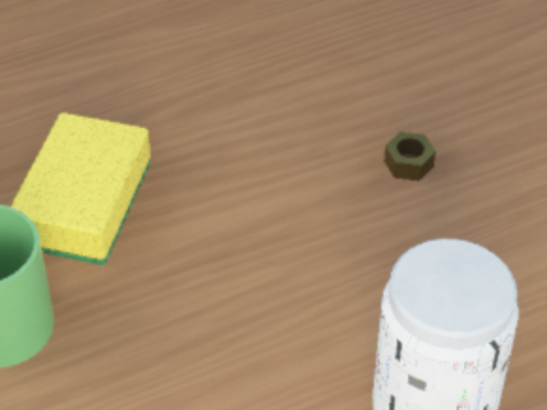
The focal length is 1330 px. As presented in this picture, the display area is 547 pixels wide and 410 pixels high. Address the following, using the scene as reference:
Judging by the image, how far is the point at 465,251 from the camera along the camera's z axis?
76.7 centimetres

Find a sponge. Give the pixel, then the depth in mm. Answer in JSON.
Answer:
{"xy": [85, 187], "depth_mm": 920}

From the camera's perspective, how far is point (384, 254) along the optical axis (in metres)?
0.927

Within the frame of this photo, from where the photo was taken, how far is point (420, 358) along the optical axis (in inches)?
29.35

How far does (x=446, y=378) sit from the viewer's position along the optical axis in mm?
751

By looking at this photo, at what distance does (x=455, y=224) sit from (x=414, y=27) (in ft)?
0.713

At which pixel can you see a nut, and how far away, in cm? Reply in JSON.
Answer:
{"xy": [408, 164], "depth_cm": 96.4}

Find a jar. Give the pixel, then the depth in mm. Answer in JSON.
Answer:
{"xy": [444, 346], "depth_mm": 735}

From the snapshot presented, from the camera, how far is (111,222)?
2.998 feet

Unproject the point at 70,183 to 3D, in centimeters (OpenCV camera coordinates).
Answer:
(-14.1, -1.5, 92.3)

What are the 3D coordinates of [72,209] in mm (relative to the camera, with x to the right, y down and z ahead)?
(-137, 3, 906)

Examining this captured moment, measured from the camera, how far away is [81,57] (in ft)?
3.498

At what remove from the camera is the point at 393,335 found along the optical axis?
753 millimetres

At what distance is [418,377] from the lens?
0.758 meters
